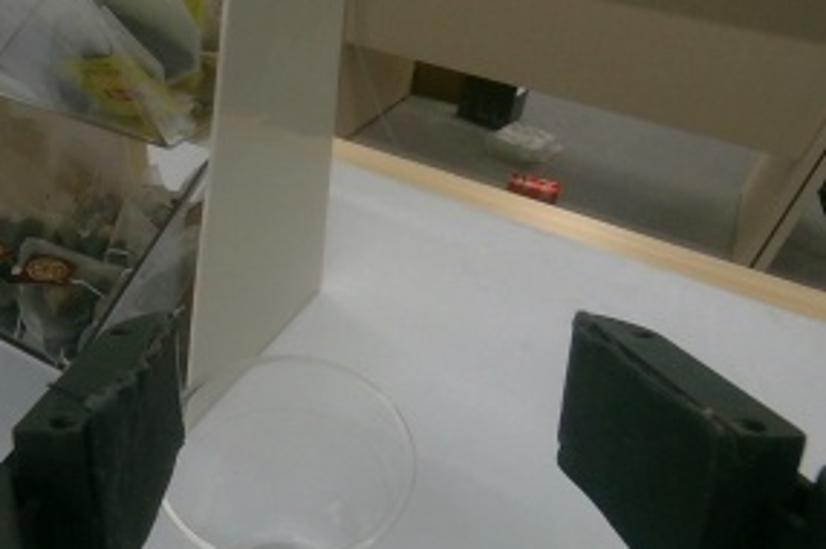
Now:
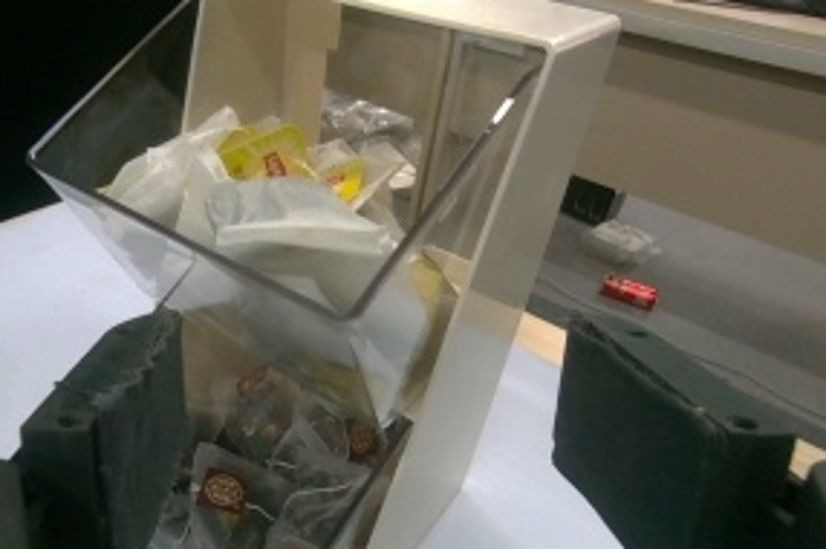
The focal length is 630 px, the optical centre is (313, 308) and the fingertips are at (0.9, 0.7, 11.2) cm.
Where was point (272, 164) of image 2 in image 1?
out of view
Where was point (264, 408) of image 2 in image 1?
[100, 214]
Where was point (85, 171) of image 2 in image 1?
out of view
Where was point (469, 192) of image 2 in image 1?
out of view
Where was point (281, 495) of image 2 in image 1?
[115, 280]
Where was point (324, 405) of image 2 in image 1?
[153, 193]
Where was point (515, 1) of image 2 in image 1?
out of view
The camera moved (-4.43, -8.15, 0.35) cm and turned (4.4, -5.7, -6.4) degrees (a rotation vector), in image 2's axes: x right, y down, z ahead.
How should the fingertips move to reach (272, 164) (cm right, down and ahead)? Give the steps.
Same point in image 1: out of view, so can't triangulate
Depth by eye ≈ 20.8 cm
Right of the camera = (x − centre x) × depth / focal length = (272 − 313) × 20.8 / 630 = -1.4 cm
Down from the camera = (y − centre y) × depth / focal length = (164 − 308) × 20.8 / 630 = -4.8 cm
Offset = (right, down, depth) − fingertips = (-1.4, -4.8, 20.8) − (0.9, 0.7, 11.2) = (-2.3, -5.5, 9.6) cm
Would closing now pinch that exact spot? no
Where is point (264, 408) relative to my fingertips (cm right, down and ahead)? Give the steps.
Same point in image 1: (100, 214)
Lens distortion: small
With the camera's turn undone = (100, 214) rotated by (-4.4, 5.7, 6.4) degrees = (178, 246)
Disparity in y = 246 − 408 = -162 px
Pixels from centre = 246 − 308 = -62 px
Depth = (focal length × move down − pixels from centre × move ahead) / disparity = (630 × (-8.15) − (-62) × 0.35) / (-162) = (-5134.5 − (-21.7)) / (-162) = -5112.8 / (-162) = 31.6 cm
Right of the camera = (x − centre x) × depth / focal length = (264 − 313) × 31.6 / 630 = -2.5 cm
Down from the camera = (y − centre y) × depth / focal length = (408 − 308) × 31.6 / 630 = 5.0 cm
Offset = (right, down, depth) − fingertips = (-2.5, 5.0, 31.6) − (0.9, 0.7, 11.2) = (-3.4, 4.3, 20.4) cm
Would closing now pinch that exact spot? no
